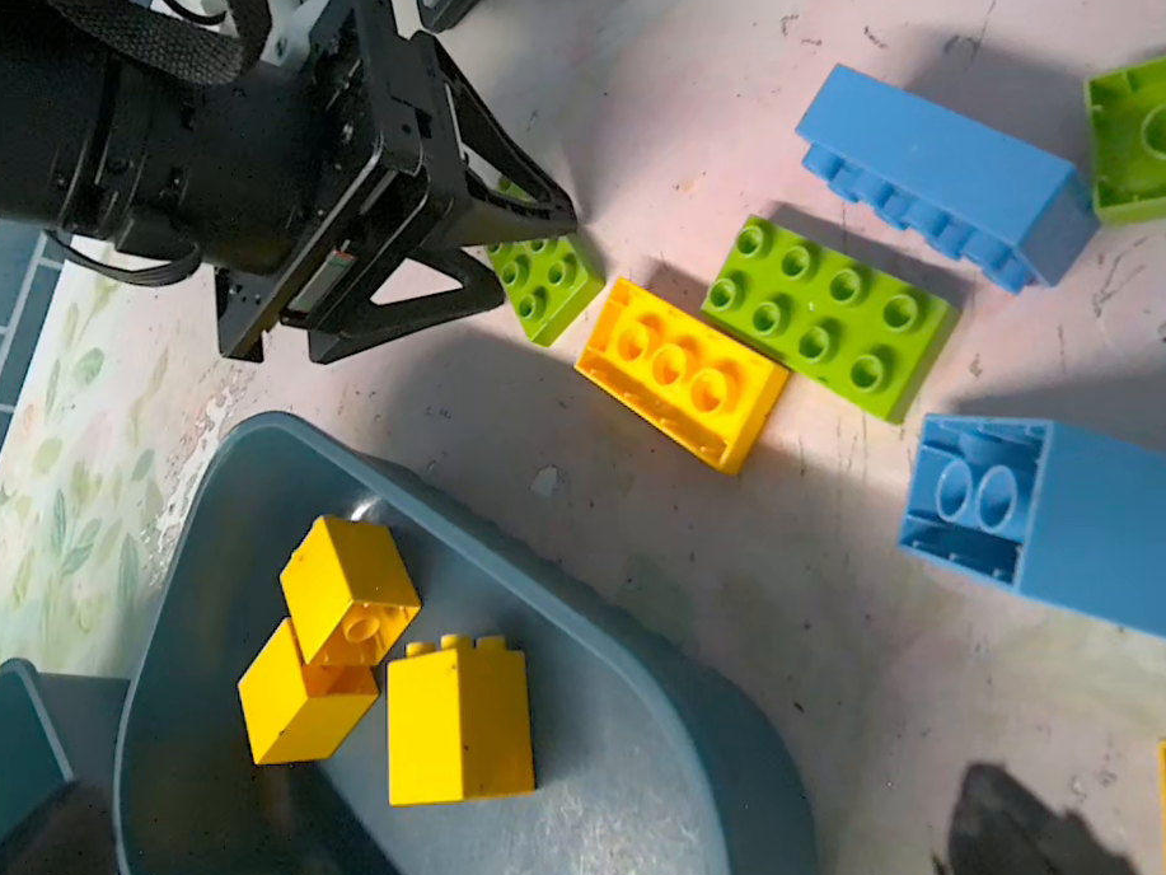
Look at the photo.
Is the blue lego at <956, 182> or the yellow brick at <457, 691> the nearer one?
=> The blue lego
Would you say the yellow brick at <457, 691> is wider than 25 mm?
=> Yes
